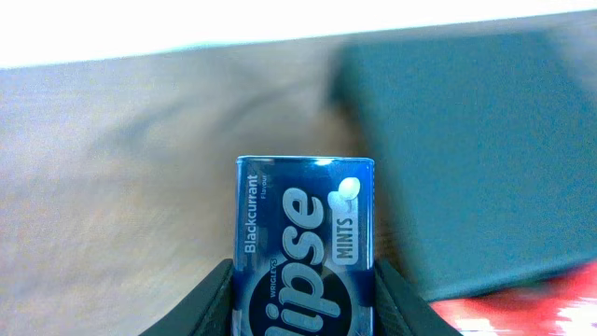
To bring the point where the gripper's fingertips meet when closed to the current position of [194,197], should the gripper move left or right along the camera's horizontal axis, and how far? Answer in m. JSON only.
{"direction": "left", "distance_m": 0.088}

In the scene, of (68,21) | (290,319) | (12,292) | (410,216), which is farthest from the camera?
(68,21)

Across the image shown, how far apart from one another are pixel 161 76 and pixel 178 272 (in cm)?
18.7

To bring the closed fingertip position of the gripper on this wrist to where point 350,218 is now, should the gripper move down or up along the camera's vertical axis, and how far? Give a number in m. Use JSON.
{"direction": "up", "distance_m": 0.020}

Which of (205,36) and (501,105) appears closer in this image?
(501,105)

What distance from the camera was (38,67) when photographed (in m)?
0.282

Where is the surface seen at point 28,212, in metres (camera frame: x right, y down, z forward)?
(-0.211, 0.034, 0.231)

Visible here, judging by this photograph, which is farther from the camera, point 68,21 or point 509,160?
point 68,21

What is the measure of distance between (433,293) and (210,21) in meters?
0.309

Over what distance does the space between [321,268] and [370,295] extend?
0.049ft

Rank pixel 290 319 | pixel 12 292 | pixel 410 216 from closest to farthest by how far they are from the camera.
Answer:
pixel 290 319, pixel 410 216, pixel 12 292

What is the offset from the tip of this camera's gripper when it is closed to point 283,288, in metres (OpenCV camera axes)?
(-0.004, -0.003, -0.018)

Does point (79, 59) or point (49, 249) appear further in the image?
point (79, 59)

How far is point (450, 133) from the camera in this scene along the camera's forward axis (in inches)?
8.43

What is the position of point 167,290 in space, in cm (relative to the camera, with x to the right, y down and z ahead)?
(-10.0, 9.1, 22.4)

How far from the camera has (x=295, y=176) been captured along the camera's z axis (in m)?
0.081

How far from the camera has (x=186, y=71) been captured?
0.990ft

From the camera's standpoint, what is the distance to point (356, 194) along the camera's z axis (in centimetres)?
8.2

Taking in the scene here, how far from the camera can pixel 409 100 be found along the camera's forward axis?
0.220m

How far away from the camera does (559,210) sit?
20.2 cm

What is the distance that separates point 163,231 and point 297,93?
0.178 m

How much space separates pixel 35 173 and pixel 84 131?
0.049 m

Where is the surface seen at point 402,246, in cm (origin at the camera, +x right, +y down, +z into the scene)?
(5.9, 4.6, 17.6)

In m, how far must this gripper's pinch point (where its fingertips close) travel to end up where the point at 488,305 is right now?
0.150

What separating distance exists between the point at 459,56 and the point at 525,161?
97mm

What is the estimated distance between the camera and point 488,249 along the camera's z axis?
18.4 centimetres

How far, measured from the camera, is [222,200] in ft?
0.839
